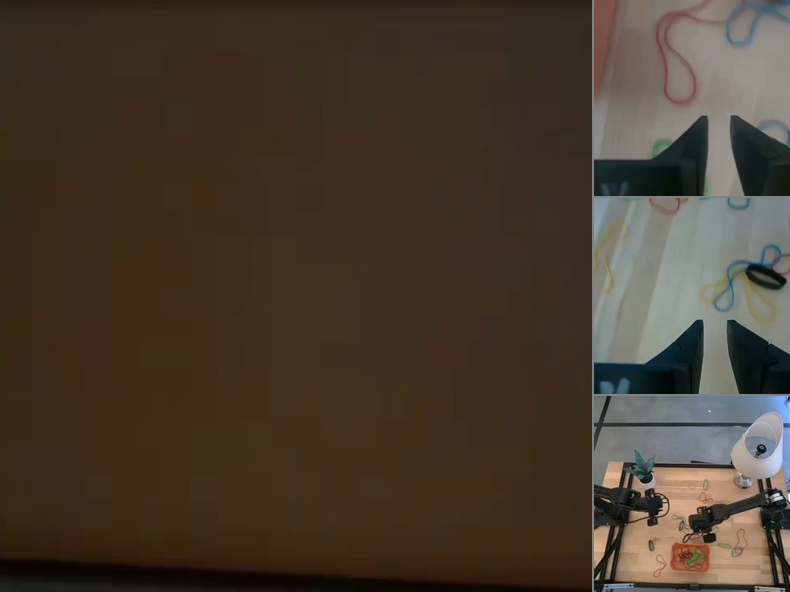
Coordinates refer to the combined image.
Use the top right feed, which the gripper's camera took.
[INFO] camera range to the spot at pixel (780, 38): 6.5 inches
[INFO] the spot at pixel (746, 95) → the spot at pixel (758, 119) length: 1.1 inches
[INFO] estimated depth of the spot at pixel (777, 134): 7.1 inches
